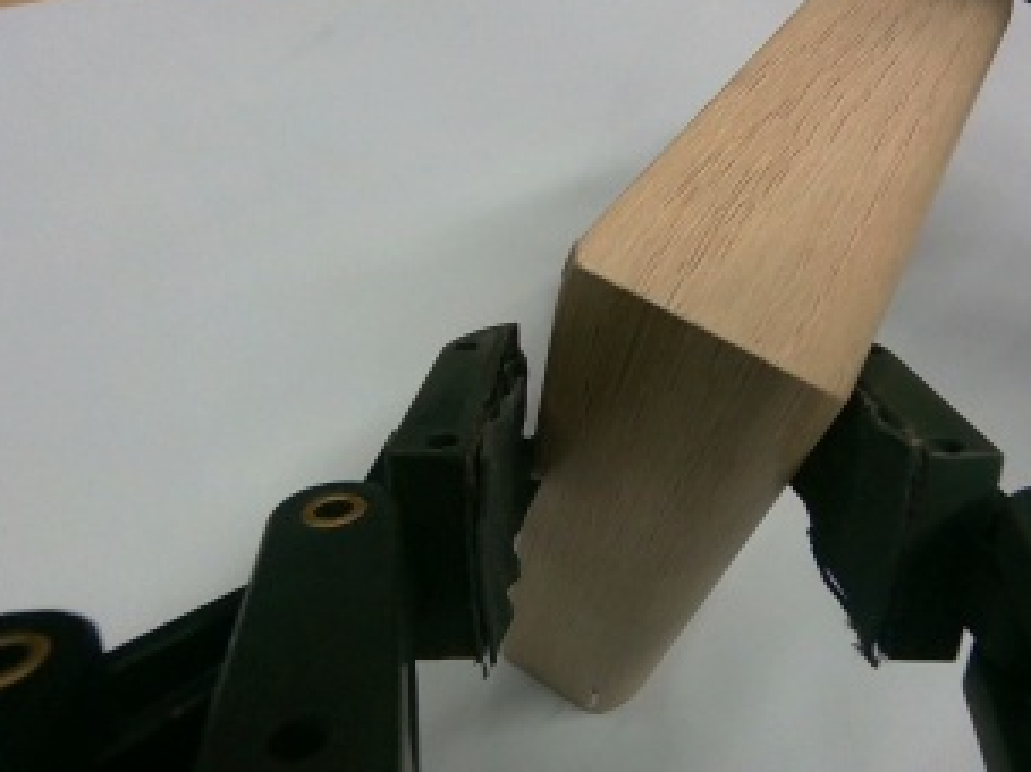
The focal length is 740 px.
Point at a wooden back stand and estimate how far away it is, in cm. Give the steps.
Location: (733, 270)
Endpoints: (612, 209), (853, 381)
Apparent size = √((853 − 612)² + (381 − 209)²) = 296 px
Real size ≈ 3.1 cm
Distance = focal length × real size ÷ apparent size = 740 × 3.1 ÷ 296 = 7.8 cm
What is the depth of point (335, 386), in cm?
19.8
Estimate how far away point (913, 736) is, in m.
0.163
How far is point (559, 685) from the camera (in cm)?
15.2
